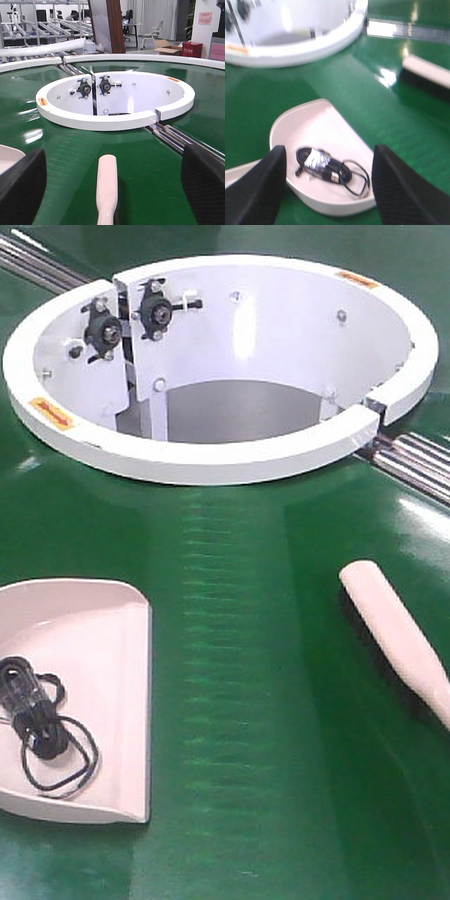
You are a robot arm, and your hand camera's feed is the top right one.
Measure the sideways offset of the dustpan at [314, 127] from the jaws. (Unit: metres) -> Maybe 0.028 m left.
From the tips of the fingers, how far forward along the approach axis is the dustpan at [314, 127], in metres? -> 0.311 m or so.
